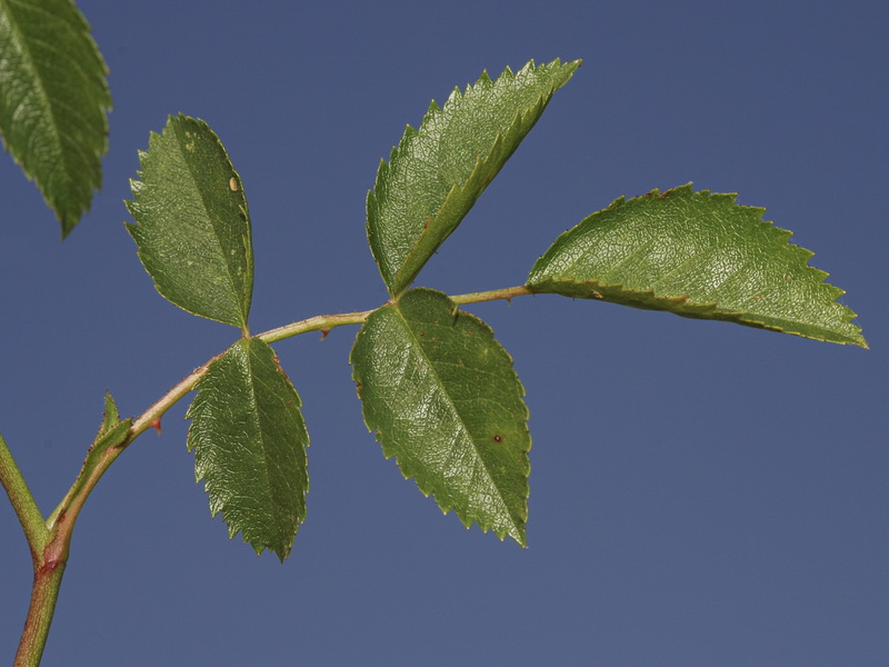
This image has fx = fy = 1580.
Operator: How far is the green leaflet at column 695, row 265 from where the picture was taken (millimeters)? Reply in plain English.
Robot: The green leaflet at column 695, row 265 appears at a camera distance of 124 mm.
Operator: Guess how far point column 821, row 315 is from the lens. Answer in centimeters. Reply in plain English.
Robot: Relative to the camera, point column 821, row 315 sits at a depth of 12.2 cm.
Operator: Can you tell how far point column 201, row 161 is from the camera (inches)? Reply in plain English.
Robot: Measured from the camera, point column 201, row 161 is 4.9 in away.
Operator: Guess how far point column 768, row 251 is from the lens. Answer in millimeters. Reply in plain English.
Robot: Point column 768, row 251 lies at roughly 123 mm from the camera.
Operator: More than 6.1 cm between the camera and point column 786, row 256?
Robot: Yes
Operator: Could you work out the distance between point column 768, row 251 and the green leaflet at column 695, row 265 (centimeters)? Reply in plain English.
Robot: The segment joining point column 768, row 251 and the green leaflet at column 695, row 265 has a length of 0.6 cm.
